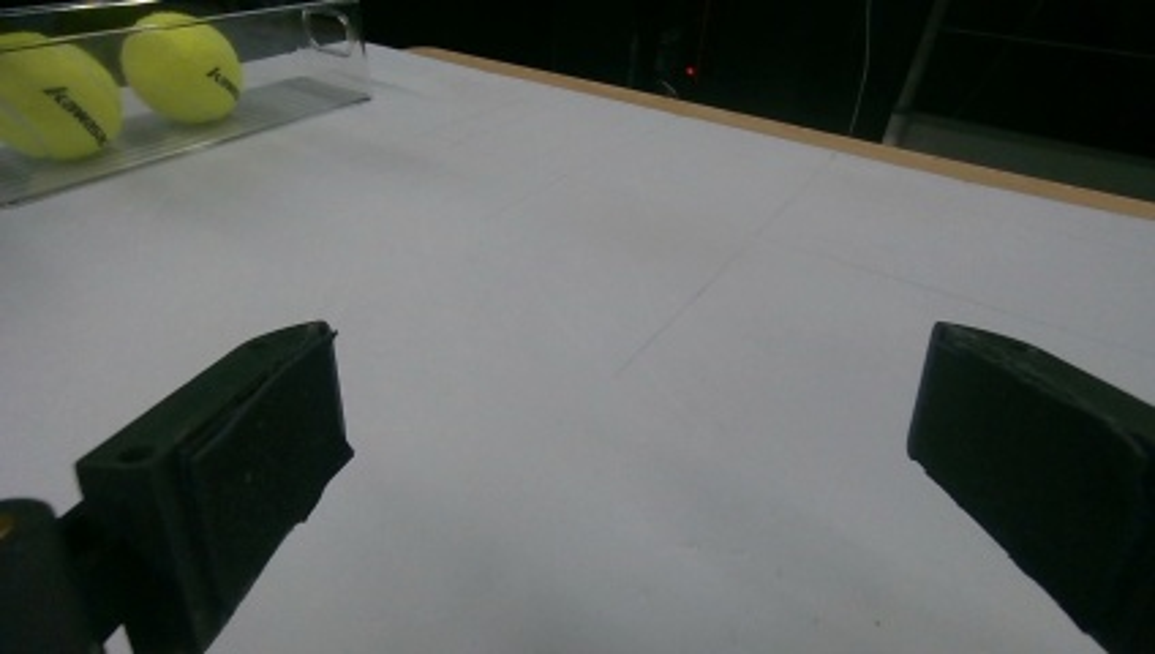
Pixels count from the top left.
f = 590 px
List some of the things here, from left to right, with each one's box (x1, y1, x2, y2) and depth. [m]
1. yellow tennis ball: [0, 33, 123, 161], 0.305 m
2. clear plastic container: [0, 0, 370, 207], 0.314 m
3. yellow tennis ball: [120, 11, 242, 123], 0.346 m

